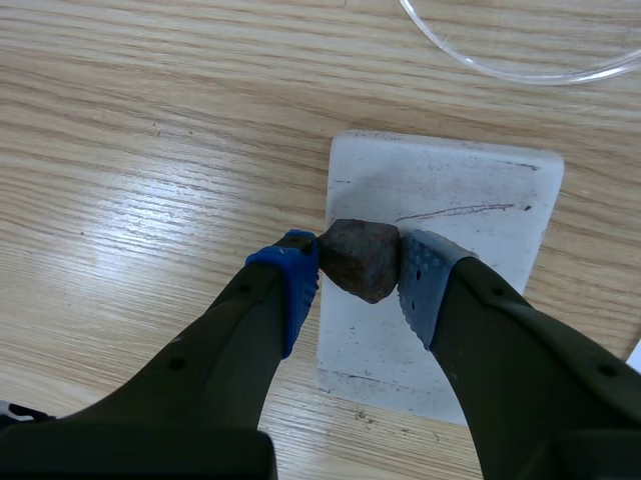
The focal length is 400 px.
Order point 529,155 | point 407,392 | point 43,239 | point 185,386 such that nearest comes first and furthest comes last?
point 185,386
point 529,155
point 407,392
point 43,239

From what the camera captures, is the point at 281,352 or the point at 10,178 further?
the point at 10,178

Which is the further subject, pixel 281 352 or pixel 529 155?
pixel 281 352

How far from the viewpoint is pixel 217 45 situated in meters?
0.12

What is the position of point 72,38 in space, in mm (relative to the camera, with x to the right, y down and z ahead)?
(-82, -68, 127)

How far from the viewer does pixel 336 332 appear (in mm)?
139

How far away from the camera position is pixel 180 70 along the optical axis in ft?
0.41

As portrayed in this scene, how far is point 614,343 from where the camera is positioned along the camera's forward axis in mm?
132

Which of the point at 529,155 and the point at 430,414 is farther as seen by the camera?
the point at 430,414

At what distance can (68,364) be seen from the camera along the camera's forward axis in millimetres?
211

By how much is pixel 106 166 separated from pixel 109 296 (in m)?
0.06

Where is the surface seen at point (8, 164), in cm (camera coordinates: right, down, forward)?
(-12.7, -3.4, 15.7)

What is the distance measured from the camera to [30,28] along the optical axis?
0.13 m

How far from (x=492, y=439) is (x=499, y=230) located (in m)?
0.06

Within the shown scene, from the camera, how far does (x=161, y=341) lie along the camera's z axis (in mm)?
184

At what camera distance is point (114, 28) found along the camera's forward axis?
0.12m

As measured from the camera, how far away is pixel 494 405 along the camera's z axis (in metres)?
0.10

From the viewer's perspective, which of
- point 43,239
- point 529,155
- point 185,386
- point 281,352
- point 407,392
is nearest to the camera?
point 185,386

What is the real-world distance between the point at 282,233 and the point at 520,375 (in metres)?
0.09

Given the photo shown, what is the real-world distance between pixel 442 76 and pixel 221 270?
0.10 metres

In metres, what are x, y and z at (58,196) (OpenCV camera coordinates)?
(-0.108, -0.021, 0.159)

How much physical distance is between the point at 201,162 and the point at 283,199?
0.104ft

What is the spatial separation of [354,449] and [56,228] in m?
0.17
